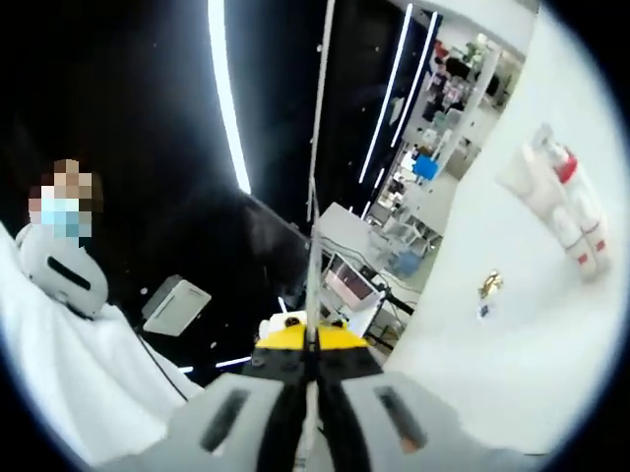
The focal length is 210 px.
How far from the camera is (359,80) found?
2966 millimetres

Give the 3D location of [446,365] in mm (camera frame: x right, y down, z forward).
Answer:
(261, 256, 278)

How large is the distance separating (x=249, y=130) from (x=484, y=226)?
2.480 m

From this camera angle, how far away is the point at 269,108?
2.153 m

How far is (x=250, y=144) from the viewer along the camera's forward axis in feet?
7.667

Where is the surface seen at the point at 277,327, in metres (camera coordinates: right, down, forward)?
(-0.048, 0.125, 0.254)

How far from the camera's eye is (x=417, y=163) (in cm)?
264.1

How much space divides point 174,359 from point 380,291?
493.0 centimetres

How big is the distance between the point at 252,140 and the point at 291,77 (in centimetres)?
97.3

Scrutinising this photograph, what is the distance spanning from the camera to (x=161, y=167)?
1.525 meters

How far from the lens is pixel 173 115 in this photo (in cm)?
129.5

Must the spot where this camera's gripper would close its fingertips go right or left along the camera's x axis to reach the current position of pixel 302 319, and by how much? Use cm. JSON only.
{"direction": "left", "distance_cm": 2.6}

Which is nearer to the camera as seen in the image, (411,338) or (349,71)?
(411,338)

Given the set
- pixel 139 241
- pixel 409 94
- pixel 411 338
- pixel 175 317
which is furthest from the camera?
pixel 409 94

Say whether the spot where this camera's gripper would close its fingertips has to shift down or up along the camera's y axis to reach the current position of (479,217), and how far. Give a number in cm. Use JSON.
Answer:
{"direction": "up", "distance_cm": 11.1}

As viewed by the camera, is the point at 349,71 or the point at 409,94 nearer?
the point at 349,71

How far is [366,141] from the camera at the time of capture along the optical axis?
4.733 meters

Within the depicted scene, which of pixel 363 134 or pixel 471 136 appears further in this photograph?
pixel 363 134

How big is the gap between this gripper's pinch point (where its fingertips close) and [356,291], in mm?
756

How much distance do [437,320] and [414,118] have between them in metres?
5.907

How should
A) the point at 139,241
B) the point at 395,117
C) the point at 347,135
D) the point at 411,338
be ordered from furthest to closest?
1. the point at 395,117
2. the point at 347,135
3. the point at 139,241
4. the point at 411,338

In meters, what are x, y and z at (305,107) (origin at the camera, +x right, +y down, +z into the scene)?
(-0.108, -1.831, 2.567)

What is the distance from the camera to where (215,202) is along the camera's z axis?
7.708ft

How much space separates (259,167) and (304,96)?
120.7 cm

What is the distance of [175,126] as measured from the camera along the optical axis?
138.4 cm

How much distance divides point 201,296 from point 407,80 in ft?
22.500

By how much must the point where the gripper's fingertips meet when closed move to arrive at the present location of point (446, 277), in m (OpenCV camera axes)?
(0.419, 0.085, 0.427)
